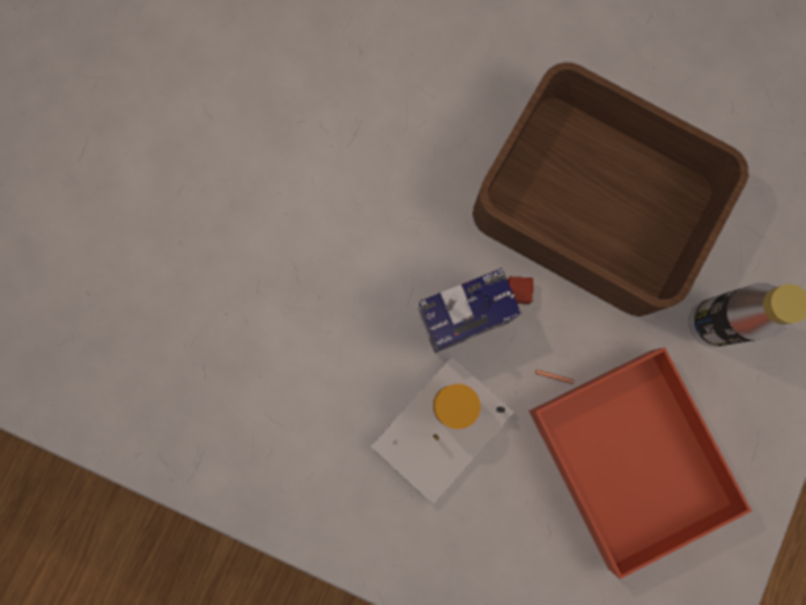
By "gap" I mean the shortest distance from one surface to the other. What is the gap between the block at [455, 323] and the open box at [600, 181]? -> 3.8 centimetres
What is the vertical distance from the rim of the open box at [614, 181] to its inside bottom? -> 6.3 centimetres
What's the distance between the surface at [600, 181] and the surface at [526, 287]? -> 13.2 centimetres
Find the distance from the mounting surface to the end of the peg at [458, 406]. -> 5.6 centimetres
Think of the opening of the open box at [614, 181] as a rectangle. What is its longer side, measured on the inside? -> 18.9 centimetres
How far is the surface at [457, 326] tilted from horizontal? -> 0°
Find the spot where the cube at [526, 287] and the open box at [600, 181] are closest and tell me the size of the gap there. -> 1.9 centimetres
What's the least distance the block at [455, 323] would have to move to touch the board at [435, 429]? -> 0.9 centimetres
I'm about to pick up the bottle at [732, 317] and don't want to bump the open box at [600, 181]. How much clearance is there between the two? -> 2.8 centimetres
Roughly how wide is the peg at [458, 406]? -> 3.9 centimetres
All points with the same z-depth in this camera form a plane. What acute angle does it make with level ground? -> 8°
